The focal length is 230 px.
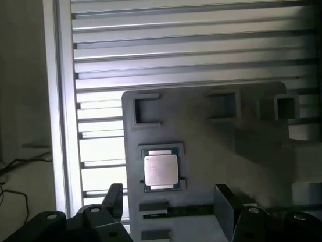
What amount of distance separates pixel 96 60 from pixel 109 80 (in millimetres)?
33

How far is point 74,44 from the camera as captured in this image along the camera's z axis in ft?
0.975

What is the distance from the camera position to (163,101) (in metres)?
0.297

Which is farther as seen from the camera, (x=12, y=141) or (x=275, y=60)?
(x=12, y=141)

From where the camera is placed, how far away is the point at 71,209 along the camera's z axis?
30.4cm

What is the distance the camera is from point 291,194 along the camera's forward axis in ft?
1.017

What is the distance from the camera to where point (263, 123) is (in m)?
0.302

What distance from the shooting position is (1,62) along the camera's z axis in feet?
3.551

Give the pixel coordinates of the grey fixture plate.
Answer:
(209, 132)

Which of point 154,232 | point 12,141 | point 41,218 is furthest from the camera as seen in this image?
point 12,141

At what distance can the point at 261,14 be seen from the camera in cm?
30.5

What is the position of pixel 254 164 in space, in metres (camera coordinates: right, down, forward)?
(0.122, 0.057, 0.304)

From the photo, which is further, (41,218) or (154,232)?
(154,232)

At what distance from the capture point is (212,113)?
0.299 meters

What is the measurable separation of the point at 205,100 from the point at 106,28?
0.162 m

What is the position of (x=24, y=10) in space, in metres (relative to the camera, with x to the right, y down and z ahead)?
(-0.677, -0.549, 1.085)

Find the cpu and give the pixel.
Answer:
[160,168]

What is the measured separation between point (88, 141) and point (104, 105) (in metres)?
0.051

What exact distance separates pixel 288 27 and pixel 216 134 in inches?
6.81
